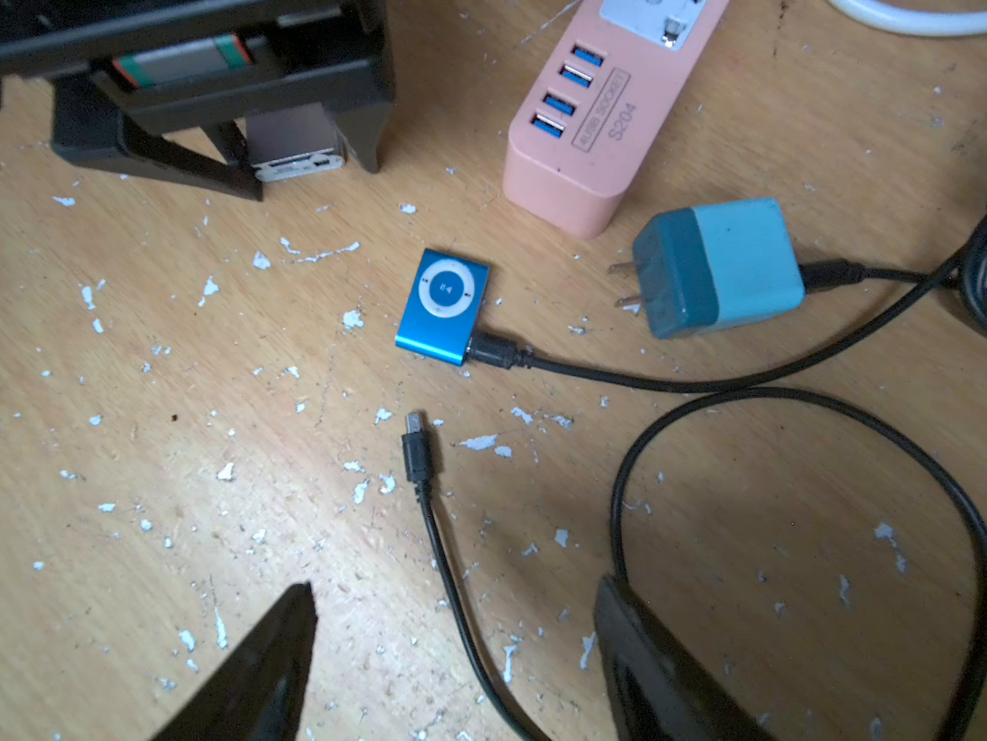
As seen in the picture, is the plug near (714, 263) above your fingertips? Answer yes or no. Yes.
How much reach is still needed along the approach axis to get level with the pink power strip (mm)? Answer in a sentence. The approach-axis offset between the TCP and the pink power strip is 115 mm.
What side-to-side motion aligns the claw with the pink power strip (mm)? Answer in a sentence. The horizontal offset in the image from the tool tip to the pink power strip is 54 mm to the right.
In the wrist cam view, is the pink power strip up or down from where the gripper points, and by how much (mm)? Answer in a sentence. In the tool frame, the up-or-down offset from the tool line to the pink power strip is 99 mm up.
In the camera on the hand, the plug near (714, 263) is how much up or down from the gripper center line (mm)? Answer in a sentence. Measured in the wrist cam image, the plug near (714, 263)'s vertical distance from the end effector's aim line is 53 mm up.
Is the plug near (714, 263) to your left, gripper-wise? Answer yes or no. No
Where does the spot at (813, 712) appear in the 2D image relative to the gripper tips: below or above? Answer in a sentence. In the 2D image, the spot at (813, 712) is below the gripper tips.
